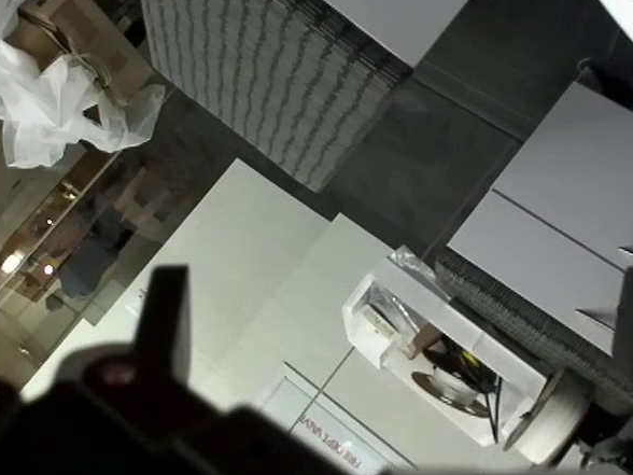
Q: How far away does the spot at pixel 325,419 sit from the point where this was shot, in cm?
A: 426.8 centimeters
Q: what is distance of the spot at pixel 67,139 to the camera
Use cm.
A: 212.7 centimeters
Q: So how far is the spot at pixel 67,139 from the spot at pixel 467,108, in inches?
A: 45.9 inches
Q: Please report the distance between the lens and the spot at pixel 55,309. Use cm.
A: 482.2 centimeters
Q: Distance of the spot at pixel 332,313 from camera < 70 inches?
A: No
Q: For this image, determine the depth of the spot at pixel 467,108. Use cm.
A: 237.3 centimeters
